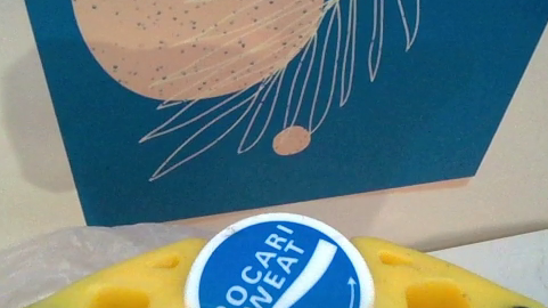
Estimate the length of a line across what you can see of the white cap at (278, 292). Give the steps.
Actual size ≈ 2.9 cm
Endpoints: (185, 292), (373, 292)
Size in pixels = 373 - 185 = 188 px
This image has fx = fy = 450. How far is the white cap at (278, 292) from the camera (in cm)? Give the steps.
Depth = focal length * actual size / size in pixels = 450 * 2.9 / 188 = 6.9 cm
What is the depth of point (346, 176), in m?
0.456
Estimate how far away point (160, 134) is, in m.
0.367
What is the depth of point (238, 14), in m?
0.320
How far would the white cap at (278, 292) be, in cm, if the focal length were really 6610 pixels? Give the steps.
Depth = focal length * actual size / size in pixels = 6610 * 2.9 / 188 = 102.0 cm
